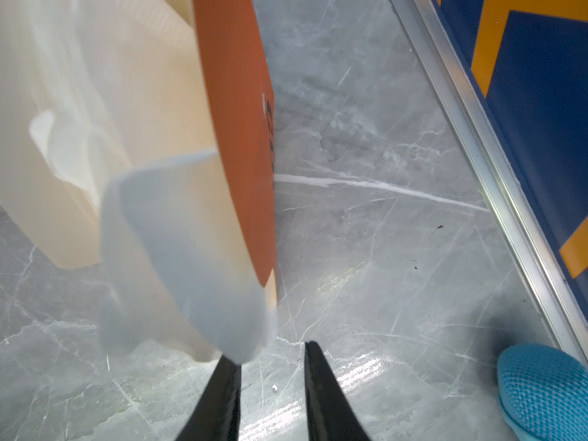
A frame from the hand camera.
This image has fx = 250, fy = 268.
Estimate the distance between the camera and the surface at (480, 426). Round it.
19 centimetres.

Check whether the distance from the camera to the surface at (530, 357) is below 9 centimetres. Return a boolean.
False

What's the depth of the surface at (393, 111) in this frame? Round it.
17 centimetres.

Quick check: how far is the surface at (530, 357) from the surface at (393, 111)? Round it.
16 centimetres.

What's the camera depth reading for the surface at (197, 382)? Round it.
17 centimetres.

